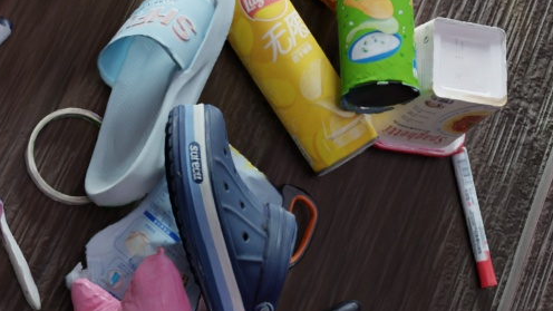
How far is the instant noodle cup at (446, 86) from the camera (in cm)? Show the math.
Opposite edges: (439, 17), (439, 156)
True size across the view ~ 13.1 cm
Apparent size = 156 - 17 = 139 px
Focal length ~ 1020 px
Depth = focal length * true size / apparent size = 1020 * 13.1 / 139 = 96.1 cm
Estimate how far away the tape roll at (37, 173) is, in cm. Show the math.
Opposite edges: (69, 106), (69, 205)
True size across the view ~ 8.8 cm
Apparent size = 205 - 106 = 99 px
Depth = focal length * true size / apparent size = 1020 * 8.8 / 99 = 90.7 cm
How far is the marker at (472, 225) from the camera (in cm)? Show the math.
Opposite edges: (457, 149), (489, 288)
True size across the view ~ 14.2 cm
Apparent size = sqrt((489 - 457)**2 + (288 - 149)**2) = 143 px
Depth = focal length * true size / apparent size = 1020 * 14.2 / 143 = 101.3 cm
